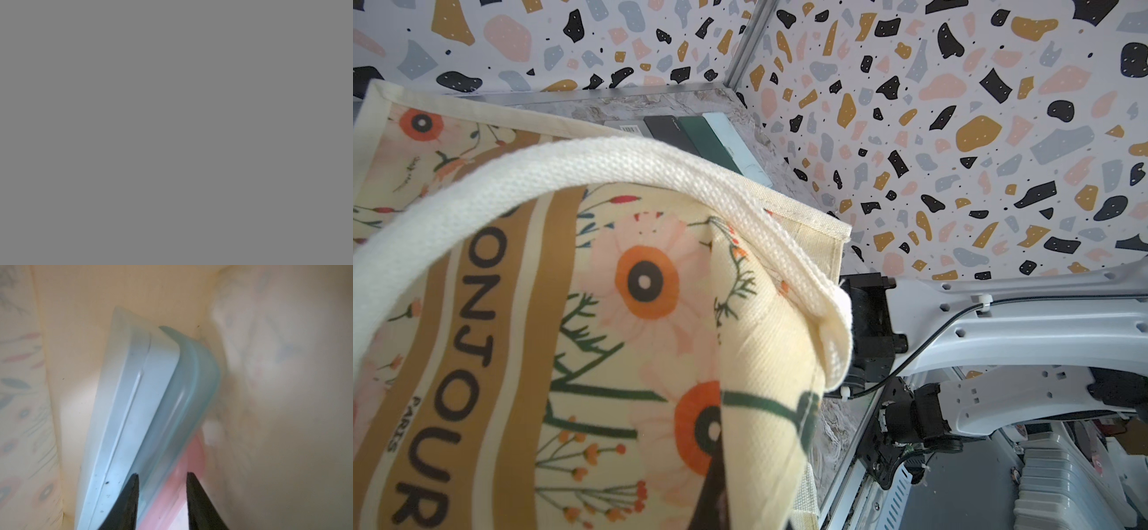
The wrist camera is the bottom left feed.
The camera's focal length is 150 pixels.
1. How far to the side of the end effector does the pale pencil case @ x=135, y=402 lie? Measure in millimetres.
17 mm to the left
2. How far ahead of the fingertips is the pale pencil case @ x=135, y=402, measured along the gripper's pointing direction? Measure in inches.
0.6 in
